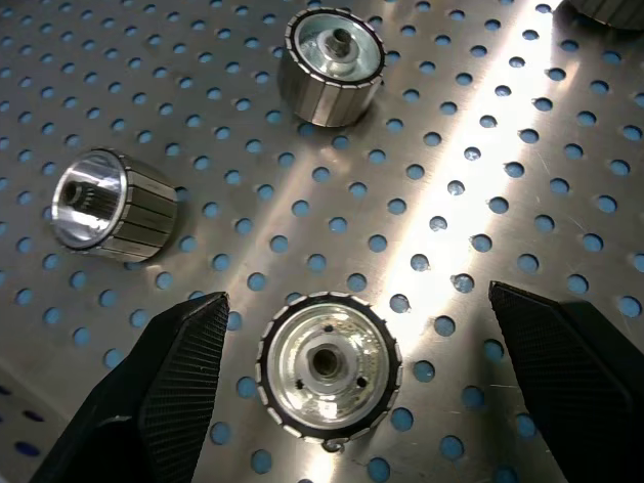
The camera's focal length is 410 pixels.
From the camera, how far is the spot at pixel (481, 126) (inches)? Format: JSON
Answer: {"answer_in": 6.1}
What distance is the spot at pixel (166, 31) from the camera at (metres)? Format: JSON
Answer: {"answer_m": 0.201}
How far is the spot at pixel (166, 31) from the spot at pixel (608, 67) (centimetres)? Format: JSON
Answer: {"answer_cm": 19.8}
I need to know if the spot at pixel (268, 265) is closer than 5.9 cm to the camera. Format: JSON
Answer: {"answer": false}
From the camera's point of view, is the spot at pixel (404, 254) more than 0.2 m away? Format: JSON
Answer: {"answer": false}
